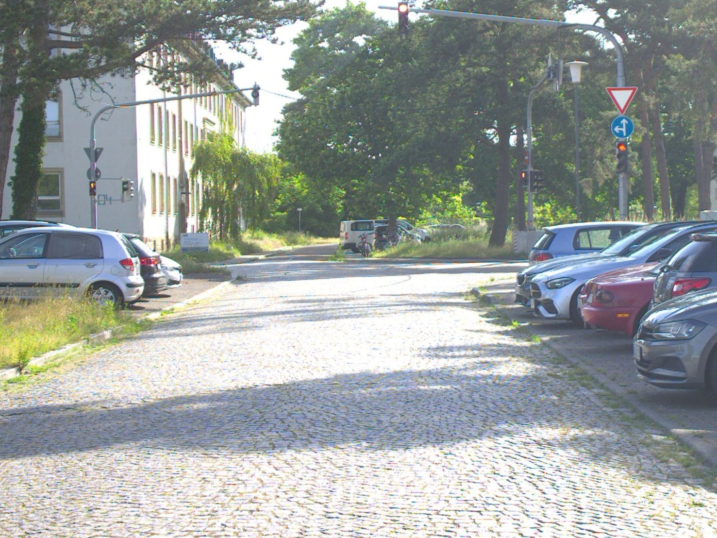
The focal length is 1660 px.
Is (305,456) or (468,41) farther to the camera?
(468,41)

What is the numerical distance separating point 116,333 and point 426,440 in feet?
41.5

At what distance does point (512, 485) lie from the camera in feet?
31.9

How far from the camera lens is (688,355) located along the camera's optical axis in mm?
13471

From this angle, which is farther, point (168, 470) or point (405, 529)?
point (168, 470)

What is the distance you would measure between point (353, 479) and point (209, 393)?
5242 millimetres

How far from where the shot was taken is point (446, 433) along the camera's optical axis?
12.0 meters

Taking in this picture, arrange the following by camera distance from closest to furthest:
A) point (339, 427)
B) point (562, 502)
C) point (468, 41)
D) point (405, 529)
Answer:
point (405, 529), point (562, 502), point (339, 427), point (468, 41)

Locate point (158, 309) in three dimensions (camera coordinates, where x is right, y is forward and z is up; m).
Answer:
(-3.70, 30.92, -0.74)

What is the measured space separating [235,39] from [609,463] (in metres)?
36.3

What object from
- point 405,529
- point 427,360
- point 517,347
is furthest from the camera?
point 517,347

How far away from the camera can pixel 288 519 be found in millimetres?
8421

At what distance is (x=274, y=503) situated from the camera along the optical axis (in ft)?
29.1

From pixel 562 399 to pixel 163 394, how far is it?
357 cm

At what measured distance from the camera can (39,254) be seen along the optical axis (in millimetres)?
28012

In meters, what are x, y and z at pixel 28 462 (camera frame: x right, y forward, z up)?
(-2.13, 10.78, -1.24)

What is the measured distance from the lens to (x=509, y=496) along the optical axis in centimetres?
913

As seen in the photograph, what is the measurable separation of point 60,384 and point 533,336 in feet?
27.5

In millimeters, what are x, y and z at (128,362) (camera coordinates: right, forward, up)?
(-2562, 18575, -1039)

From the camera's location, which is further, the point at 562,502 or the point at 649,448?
the point at 649,448

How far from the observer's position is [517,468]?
33.7ft

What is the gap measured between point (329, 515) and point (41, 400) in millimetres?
7094

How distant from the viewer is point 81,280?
92.6ft
